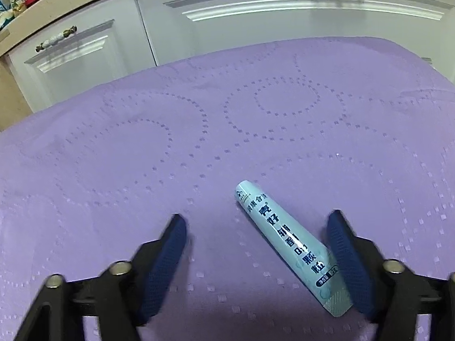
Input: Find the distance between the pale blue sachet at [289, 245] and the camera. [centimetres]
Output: 11.7
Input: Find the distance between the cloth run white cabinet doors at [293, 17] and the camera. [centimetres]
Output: 42.8
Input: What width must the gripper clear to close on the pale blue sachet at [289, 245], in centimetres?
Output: 1.9
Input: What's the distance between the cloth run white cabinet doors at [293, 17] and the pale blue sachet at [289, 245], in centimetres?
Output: 44.6
